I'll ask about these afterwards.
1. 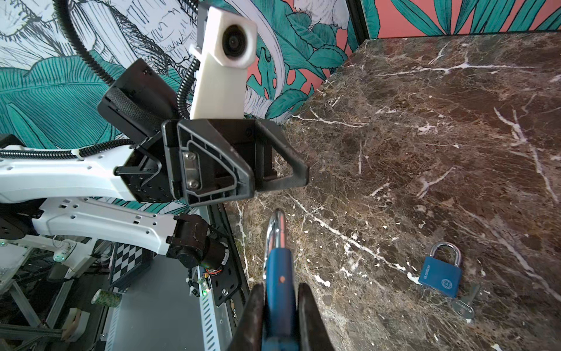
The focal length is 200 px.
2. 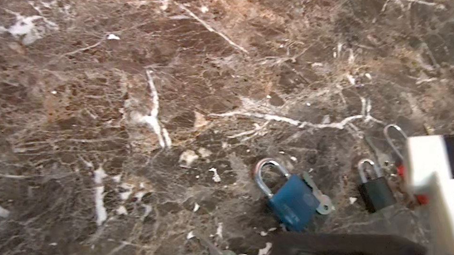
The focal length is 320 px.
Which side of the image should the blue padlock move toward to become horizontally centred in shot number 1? left
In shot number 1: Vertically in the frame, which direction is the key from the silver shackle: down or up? down
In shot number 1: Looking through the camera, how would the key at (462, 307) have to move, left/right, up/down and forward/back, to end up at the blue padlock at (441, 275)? 1.3 centimetres to the left, 2.8 centimetres up and 1.5 centimetres forward
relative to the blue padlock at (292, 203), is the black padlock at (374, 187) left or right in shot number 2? right
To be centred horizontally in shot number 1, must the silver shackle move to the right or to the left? left
